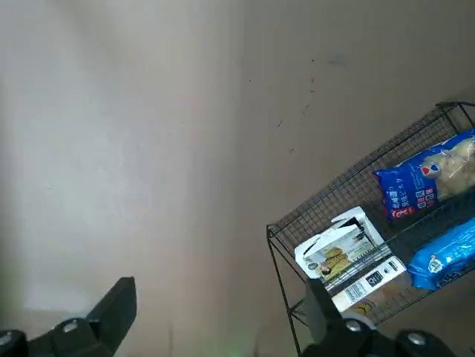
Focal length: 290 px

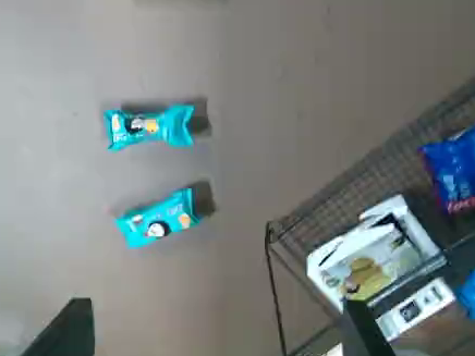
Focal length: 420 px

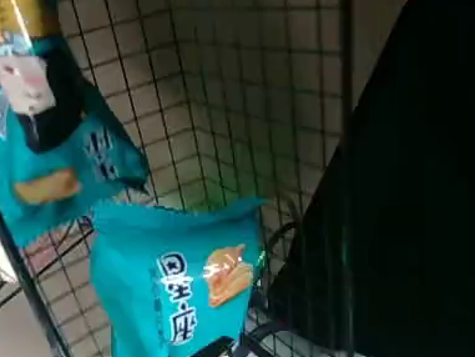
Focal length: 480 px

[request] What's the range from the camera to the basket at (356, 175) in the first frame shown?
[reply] Somewhere near 559 millimetres.
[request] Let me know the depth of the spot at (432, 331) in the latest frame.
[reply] About 747 millimetres.
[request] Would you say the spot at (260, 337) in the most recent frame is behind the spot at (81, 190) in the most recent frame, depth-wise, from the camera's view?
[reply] Yes
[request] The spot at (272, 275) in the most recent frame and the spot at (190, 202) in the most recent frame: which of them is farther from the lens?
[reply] The spot at (272, 275) in the most recent frame sits farther back.
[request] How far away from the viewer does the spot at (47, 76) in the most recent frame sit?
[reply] Roughly 155 millimetres from the viewpoint.
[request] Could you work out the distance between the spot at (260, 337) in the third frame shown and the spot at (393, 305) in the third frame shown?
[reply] Roughly 337 millimetres in a straight line.
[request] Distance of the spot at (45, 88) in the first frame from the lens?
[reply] Estimated at 590 millimetres.
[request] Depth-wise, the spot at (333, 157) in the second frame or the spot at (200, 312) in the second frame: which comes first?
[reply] The spot at (333, 157) in the second frame, by the look of it.
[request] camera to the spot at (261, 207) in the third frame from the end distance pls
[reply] About 593 millimetres.
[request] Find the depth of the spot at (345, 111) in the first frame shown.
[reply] Roughly 540 millimetres.
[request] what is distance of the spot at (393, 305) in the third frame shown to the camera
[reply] Looks like 796 millimetres.
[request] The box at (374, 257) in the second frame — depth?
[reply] 540 millimetres.
